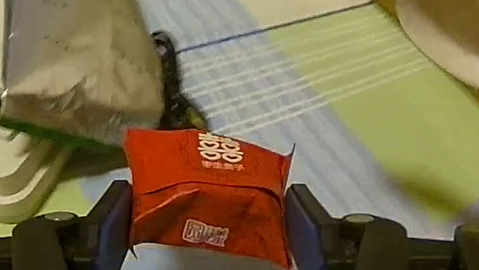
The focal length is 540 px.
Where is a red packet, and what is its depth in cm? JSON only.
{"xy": [210, 195], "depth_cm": 14.2}
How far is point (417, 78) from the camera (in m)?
0.329
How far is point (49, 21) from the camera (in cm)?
25.0
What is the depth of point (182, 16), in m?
0.356
